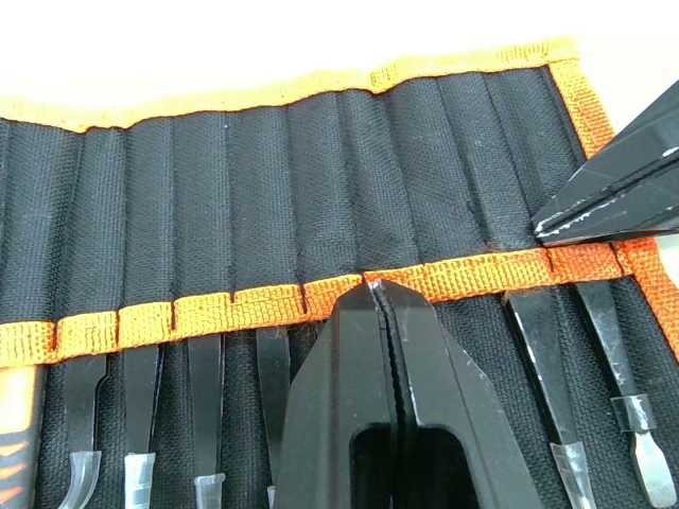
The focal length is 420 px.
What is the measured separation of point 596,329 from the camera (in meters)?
0.100

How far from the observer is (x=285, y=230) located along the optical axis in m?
0.112

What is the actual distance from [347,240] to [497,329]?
4.3cm

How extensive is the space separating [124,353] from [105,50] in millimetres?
95

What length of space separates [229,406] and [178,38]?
112 millimetres

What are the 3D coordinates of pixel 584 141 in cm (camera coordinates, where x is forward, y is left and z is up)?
(11.8, -7.0, 3.2)

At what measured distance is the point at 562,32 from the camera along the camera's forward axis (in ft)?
0.427

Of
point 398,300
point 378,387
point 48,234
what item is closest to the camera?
point 378,387

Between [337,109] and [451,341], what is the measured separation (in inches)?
3.21

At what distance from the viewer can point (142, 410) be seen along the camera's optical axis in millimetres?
98

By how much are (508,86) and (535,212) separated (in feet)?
0.145

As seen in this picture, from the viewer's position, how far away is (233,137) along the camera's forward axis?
12.5cm

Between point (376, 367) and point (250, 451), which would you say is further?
point (250, 451)

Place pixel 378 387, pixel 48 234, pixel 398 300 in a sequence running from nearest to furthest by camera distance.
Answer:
pixel 378 387 → pixel 398 300 → pixel 48 234

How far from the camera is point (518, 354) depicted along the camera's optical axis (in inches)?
3.79

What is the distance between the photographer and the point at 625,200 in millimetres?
97

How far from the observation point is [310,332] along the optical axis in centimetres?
10.4

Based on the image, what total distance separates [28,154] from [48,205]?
0.056ft

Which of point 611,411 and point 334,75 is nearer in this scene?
point 611,411

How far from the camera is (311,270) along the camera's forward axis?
0.107m

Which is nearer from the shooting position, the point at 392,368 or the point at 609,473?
the point at 392,368

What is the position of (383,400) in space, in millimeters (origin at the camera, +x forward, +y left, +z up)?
(61, -7, -22)

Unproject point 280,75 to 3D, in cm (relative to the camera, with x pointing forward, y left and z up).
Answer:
(12.8, 1.8, 5.5)
